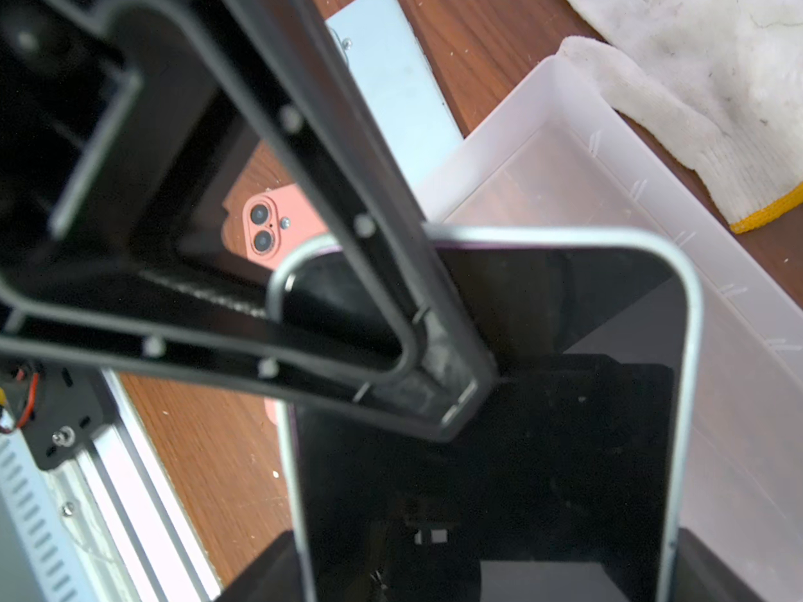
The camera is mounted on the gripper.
(1) How far must I translate sideways so my jaws align with the phone at (488, 560) (cm)?
Solution: Taken left-right from the claw, the phone at (488, 560) is located 0.5 centimeters to the right.
